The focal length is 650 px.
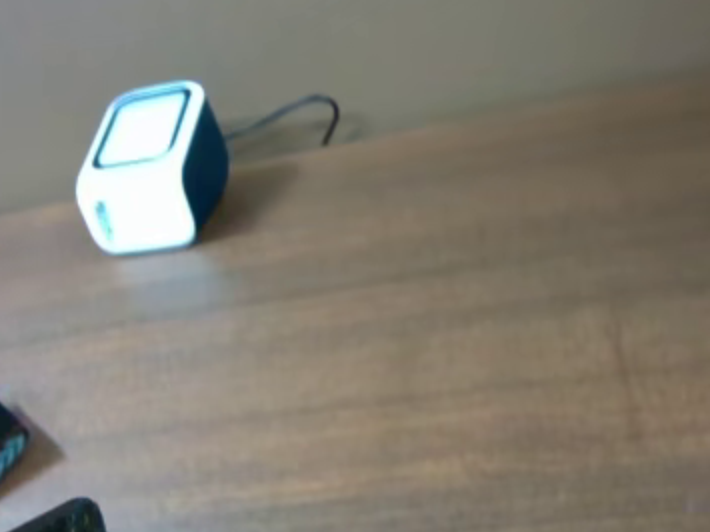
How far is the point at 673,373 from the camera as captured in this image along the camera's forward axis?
0.28 meters

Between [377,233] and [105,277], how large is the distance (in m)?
0.21

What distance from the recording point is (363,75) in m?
0.58

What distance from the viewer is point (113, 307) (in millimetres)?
465

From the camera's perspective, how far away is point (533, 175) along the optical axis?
18.11 inches

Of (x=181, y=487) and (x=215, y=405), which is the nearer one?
(x=181, y=487)

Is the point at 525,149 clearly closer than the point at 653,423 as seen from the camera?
No

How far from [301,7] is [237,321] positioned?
11.59 inches

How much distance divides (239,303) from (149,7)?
30.0 centimetres

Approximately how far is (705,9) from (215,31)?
1.360ft

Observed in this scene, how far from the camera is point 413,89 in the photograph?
1.925 feet

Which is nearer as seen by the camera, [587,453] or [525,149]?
[587,453]

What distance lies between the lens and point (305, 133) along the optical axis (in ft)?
2.03

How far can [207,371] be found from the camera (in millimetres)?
376

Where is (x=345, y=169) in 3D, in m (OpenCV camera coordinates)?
(-0.007, -0.081, 0.554)

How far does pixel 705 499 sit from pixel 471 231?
0.23m

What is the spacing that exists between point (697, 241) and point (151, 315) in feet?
1.13

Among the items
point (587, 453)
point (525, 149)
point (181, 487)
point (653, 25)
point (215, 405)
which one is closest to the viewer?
point (587, 453)

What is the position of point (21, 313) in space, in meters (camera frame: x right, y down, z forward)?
(-0.242, 0.035, 0.496)

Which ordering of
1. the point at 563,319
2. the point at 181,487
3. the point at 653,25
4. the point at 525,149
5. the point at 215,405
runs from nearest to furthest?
the point at 181,487, the point at 563,319, the point at 215,405, the point at 525,149, the point at 653,25

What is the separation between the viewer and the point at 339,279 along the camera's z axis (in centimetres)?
41.6

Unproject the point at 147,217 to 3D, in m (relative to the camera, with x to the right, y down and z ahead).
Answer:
(-0.153, -0.036, 0.501)

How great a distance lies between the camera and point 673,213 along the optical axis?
377mm
